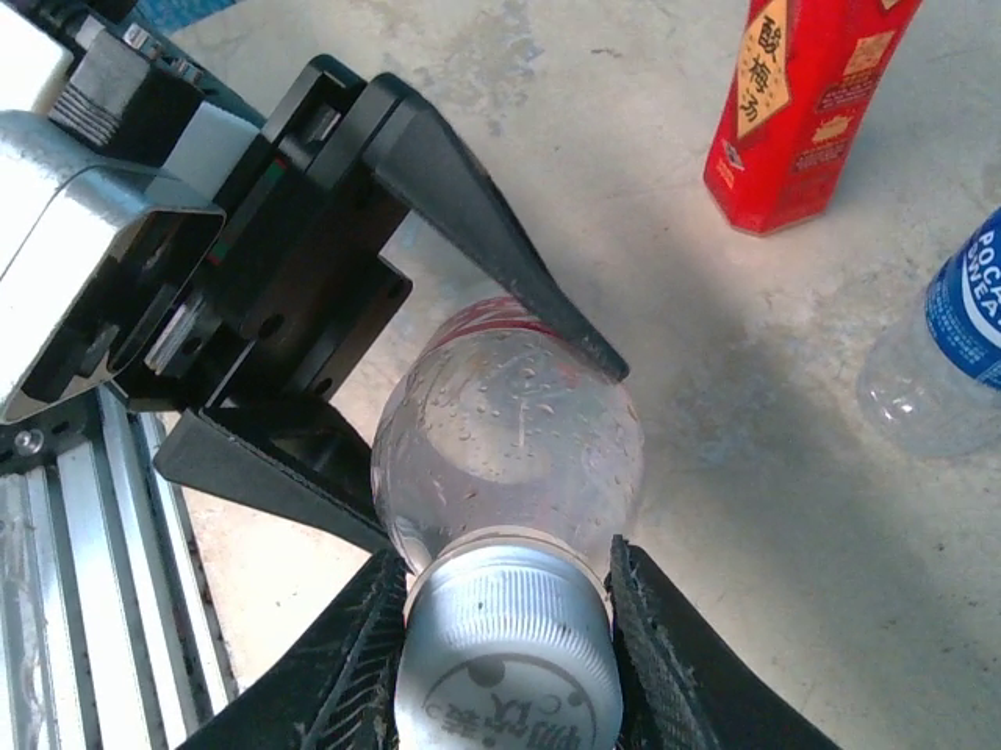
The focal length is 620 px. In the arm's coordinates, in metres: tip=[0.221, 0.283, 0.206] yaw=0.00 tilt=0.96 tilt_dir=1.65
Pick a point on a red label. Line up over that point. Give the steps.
Red label: pixel (498, 314)
Spot straight below the gripper: (510, 580)
Gap right in the image ~ -0.007 m
Gap up in the image ~ 0.073 m
Image right, in the arm's axes = (cos(yaw), sin(yaw)) = (cos(0.00), sin(0.00)) = (1.000, 0.000)
Image up, in the arm's axes = (-sin(yaw), cos(yaw)) = (0.000, 1.000)
Move = gap right * image right + gap up * image up = -0.007 * (1.000, 0.000) + 0.073 * (0.000, 1.000) = (-0.007, 0.073) m
Goal = tip + move = (0.221, 0.283) + (-0.007, 0.073) = (0.214, 0.356) m
Length of the move = sqrt((-0.007)**2 + 0.073**2) = 0.073 m
Lined up before moving (within 0.02 m)? 0.073 >= 0.02, so no
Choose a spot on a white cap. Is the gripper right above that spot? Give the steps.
White cap: pixel (504, 649)
Spot straight below the gripper: (510, 580)
Gap right in the image ~ 0.001 m
Gap up in the image ~ -0.010 m
Image right, in the arm's axes = (cos(yaw), sin(yaw)) = (cos(0.00), sin(0.00)) = (1.000, 0.000)
Image up, in the arm's axes = (-sin(yaw), cos(yaw)) = (0.000, 1.000)
Move = gap right * image right + gap up * image up = 0.001 * (1.000, 0.000) + (-0.010) * (0.000, 1.000) = (0.001, -0.010) m
Goal = tip + move = (0.221, 0.283) + (0.001, -0.010) = (0.222, 0.273) m
Length of the move = sqrt(0.001**2 + (-0.010)**2) = 0.010 m
Lined up (within 0.02 m)? 0.010 < 0.02, so yes
